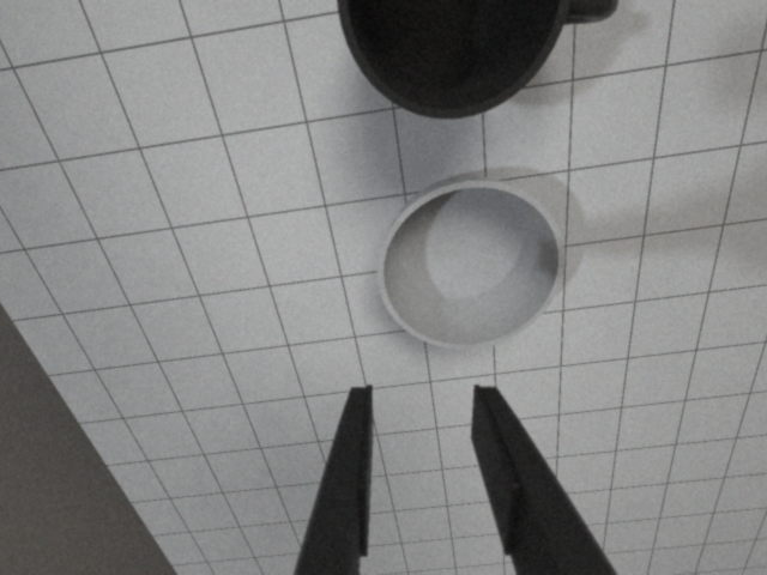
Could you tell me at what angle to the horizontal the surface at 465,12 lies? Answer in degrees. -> 0
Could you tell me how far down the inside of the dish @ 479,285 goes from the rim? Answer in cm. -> 4.1
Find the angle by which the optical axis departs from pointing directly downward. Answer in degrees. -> 28
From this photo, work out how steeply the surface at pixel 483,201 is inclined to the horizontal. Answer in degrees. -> 0
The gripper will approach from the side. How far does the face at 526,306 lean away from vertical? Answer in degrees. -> 8
